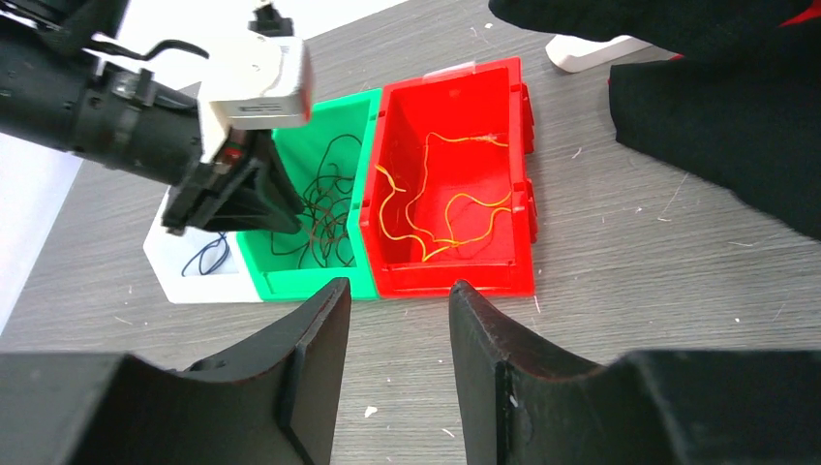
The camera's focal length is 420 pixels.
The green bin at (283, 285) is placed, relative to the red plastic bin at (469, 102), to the left in this shot.
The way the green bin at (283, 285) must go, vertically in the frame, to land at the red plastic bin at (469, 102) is up.
